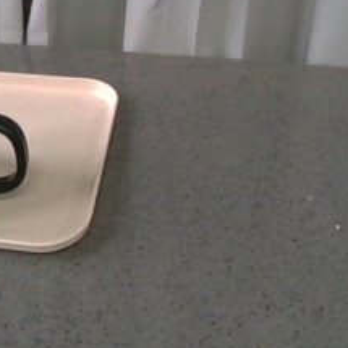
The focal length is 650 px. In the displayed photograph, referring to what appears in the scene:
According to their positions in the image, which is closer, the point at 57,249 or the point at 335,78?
the point at 57,249

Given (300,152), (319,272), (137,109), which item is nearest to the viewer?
(319,272)

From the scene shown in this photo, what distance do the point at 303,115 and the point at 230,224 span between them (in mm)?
171

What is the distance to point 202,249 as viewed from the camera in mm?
450

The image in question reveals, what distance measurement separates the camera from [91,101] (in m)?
0.588

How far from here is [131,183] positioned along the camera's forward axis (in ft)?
1.637

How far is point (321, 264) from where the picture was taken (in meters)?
0.448

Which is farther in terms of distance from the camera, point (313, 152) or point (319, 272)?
point (313, 152)

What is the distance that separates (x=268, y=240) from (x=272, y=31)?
285mm

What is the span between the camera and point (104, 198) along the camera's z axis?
1.588 feet

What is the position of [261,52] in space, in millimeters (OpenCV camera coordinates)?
(90, -128, 683)

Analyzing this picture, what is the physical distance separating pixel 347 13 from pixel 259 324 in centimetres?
35.3

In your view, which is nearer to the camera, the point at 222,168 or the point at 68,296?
the point at 68,296

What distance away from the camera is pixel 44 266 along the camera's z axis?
0.424 m

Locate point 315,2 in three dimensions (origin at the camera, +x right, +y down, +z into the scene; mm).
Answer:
(137, -168, 638)

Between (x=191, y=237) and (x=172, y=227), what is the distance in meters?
0.016

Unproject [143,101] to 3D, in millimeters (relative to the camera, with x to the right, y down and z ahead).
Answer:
(-29, -68, 597)

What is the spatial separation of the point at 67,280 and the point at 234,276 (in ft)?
0.355

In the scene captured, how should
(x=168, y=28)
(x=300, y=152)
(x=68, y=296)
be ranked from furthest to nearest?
(x=168, y=28)
(x=300, y=152)
(x=68, y=296)

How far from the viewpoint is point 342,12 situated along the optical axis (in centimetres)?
63.0

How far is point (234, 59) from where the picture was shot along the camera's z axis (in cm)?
67.8

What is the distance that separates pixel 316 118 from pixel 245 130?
0.070 metres

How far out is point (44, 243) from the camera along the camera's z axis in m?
0.426
